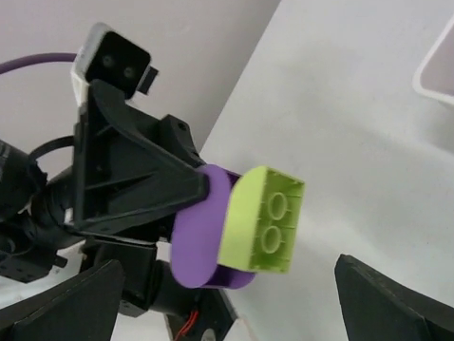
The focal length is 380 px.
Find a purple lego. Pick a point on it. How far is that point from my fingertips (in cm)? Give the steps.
Where the fingertips would meet: at (228, 265), depth ≈ 14.9 cm
Purple lego: at (198, 223), depth ≈ 19.0 cm
Forward = object depth - fingertip depth = 19.0 - 14.9 = 4.1 cm
Right of the fingertips ≈ -1.7 cm
Down from the fingertips ≈ -1.6 cm
Straight-line distance = √(forward² + right² + down²) = √(4.1² + (-1.7)² + (-1.6)²) = 4.7 cm
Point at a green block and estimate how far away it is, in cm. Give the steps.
Position in the image: (257, 239)
Opposite edges: (252, 271), (272, 169)
Size in pixels = √((272 - 252)² + (271 - 169)²) = 104 px
True size ≈ 4.5 cm
Depth = focal length · true size / size in pixels = 380 · 4.5 / 104 = 16.4 cm
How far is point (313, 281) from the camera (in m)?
0.327
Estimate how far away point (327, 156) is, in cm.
36.9
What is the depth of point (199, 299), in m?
0.461
